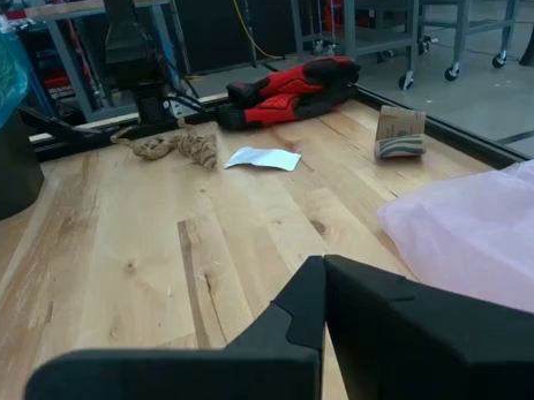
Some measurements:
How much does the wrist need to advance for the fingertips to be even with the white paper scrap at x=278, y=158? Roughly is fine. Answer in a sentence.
For the fingertips to be even with the white paper scrap at x=278, y=158, the arm must advance 417 mm.
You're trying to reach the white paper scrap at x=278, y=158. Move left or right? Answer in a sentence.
To line up with the white paper scrap at x=278, y=158, the gripper must shift left.
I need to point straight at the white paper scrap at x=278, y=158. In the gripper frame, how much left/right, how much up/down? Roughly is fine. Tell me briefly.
You'd move 23 mm to the left and 67 mm down.
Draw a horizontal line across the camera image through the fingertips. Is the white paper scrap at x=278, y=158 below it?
No.
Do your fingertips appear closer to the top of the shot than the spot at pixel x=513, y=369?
Yes.
